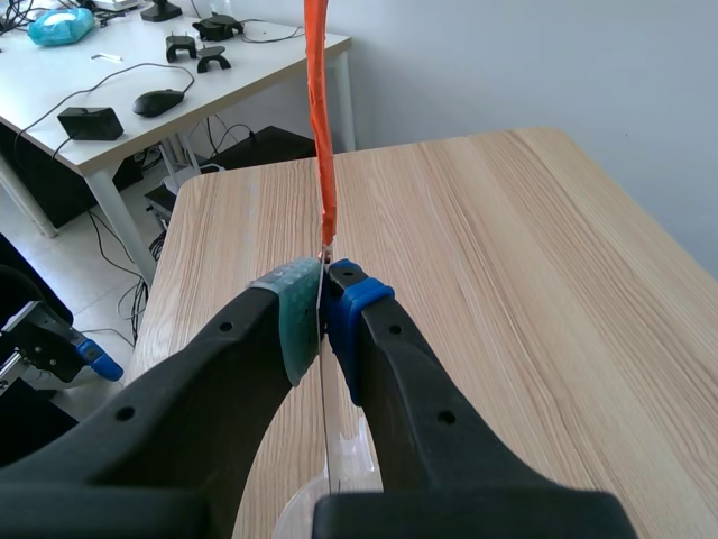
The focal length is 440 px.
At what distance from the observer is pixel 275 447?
1.193ft

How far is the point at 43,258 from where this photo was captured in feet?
5.838

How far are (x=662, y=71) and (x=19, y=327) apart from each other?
0.928m

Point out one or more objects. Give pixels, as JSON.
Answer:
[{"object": "plate", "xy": [305, 513]}]

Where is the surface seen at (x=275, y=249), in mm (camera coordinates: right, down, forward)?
(-112, -21, 541)

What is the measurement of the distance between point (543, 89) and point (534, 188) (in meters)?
0.401

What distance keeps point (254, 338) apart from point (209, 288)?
442 mm

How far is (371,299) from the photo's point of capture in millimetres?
101

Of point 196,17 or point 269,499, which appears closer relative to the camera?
point 269,499

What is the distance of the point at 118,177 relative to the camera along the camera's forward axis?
203.2 cm

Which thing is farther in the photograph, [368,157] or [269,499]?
[368,157]

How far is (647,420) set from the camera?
35.6 cm

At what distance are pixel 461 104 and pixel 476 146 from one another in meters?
0.401

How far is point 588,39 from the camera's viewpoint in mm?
773

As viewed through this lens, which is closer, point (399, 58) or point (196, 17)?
point (399, 58)

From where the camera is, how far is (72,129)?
79.5 cm

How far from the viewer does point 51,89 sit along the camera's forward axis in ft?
3.337

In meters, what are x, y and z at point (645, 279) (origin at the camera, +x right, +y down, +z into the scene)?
(0.298, 0.013, 0.463)
